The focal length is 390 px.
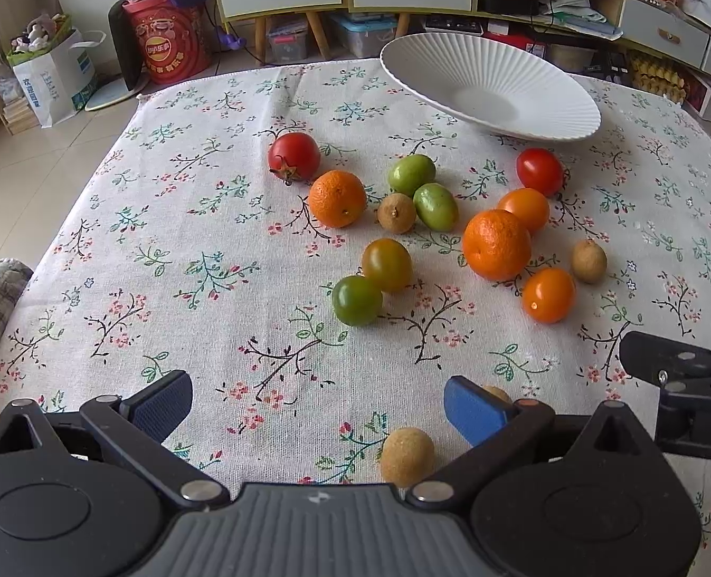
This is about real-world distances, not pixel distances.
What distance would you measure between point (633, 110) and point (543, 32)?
0.87 meters

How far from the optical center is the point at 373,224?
0.26 meters

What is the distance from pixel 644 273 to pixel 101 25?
5.787 feet

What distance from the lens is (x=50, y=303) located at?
0.23 metres

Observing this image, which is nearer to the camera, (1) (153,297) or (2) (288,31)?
(1) (153,297)

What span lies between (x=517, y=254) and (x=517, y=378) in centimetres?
6.7

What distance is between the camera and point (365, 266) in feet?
0.72

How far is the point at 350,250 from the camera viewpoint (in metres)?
0.25

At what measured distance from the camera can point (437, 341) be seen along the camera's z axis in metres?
0.21

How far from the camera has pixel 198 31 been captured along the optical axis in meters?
1.05

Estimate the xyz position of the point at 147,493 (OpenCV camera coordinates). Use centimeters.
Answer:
(-3.3, 3.4, 5.1)

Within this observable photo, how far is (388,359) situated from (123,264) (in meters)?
0.20

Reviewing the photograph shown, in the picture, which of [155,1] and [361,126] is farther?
[155,1]

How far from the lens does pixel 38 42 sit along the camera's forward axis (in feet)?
2.65

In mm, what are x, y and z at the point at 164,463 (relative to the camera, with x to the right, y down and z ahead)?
(-35, 34, 63)

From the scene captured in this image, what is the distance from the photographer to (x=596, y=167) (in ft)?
0.96

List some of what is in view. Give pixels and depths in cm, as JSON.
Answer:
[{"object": "empty white ribbed plate", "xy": [487, 84], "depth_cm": 34.7}, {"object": "brown fruit", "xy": [406, 455], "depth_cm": 15.6}, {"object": "floral tablecloth", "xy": [204, 252], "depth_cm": 25.0}, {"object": "red drum", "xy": [167, 49], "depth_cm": 101.5}]

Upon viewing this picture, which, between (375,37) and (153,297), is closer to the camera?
(153,297)
